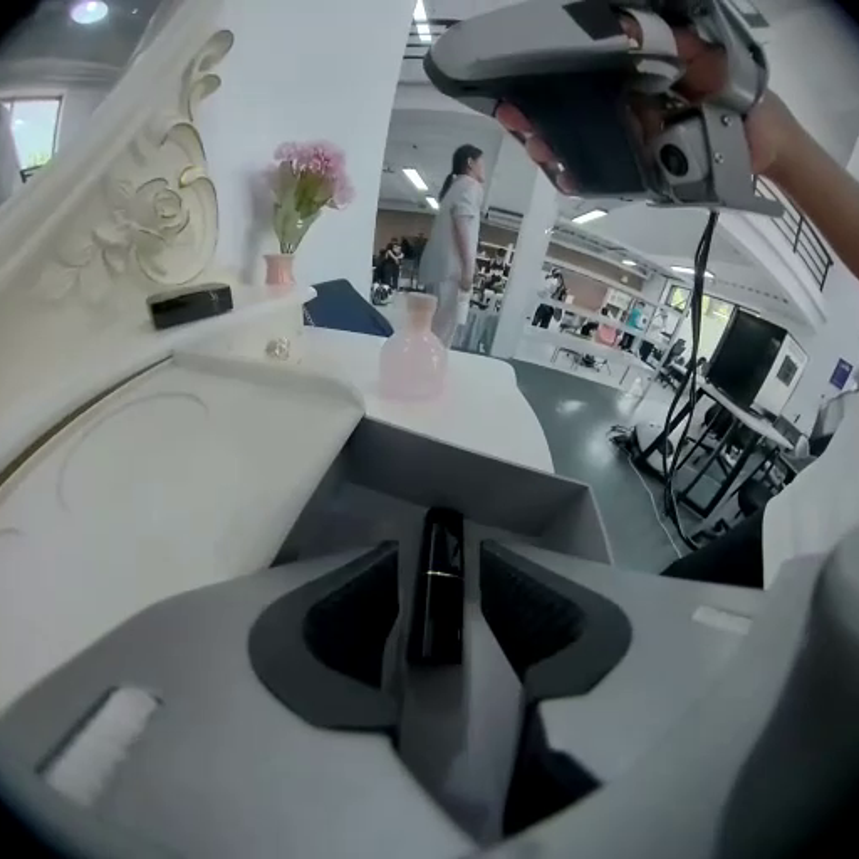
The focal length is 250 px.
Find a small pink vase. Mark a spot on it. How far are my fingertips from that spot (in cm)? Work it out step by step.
Where the fingertips would meet: pixel (452, 538), depth ≈ 11.0 cm
Small pink vase: pixel (415, 356), depth ≈ 26.0 cm
Forward = object depth − fingertip depth = 26.0 − 11.0 = 15.0 cm
Right of the fingertips ≈ -2.9 cm
Down from the fingertips ≈ -12.3 cm
Distance = √(forward² + right² + down²) = √(15.0² + (-2.9)² + (-12.3)²) = 19.6 cm
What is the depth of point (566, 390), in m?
2.417
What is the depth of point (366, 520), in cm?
13.6
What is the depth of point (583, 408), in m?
2.161
